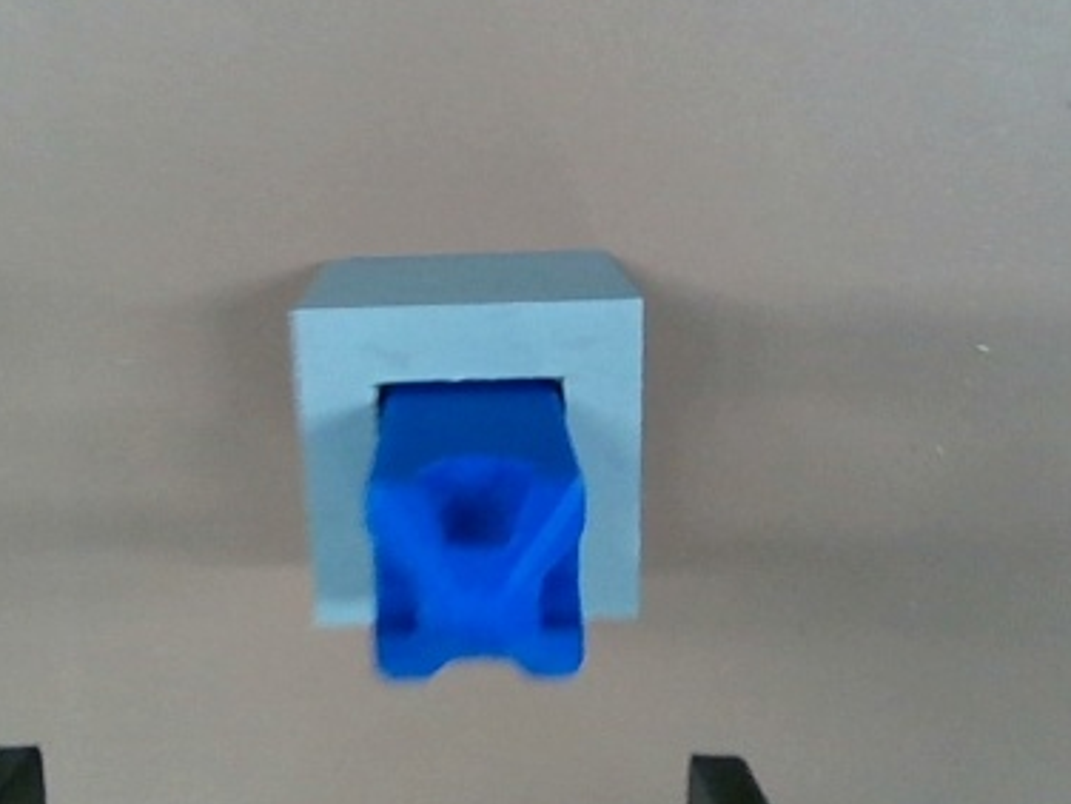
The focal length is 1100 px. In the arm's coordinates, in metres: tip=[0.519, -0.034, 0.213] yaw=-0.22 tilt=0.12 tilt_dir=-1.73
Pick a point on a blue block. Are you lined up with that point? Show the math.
Blue block: at (477, 494)
Spot straight below the gripper: (405, 545)
Offset right in the picture ≈ 0.015 m
Offset up in the picture ≈ 0.006 m
Picture right, in the arm's axes = (cos(yaw), sin(yaw)) = (cos(-0.22), sin(-0.22)) = (0.976, -0.218)
Picture up, in the arm's axes = (-sin(yaw), cos(yaw)) = (0.218, 0.976)
Move = offset right × picture right + offset up × picture up = 0.015 × (0.976, -0.218) + 0.006 × (0.218, 0.976) = (0.016, 0.003) m
Target = tip + move = (0.519, -0.034) + (0.016, 0.003) = (0.535, -0.031) m
Distance to move = √(0.016² + 0.003²) = 0.016 m
Lined up (within 0.02 m)? 0.016 < 0.02, so yes
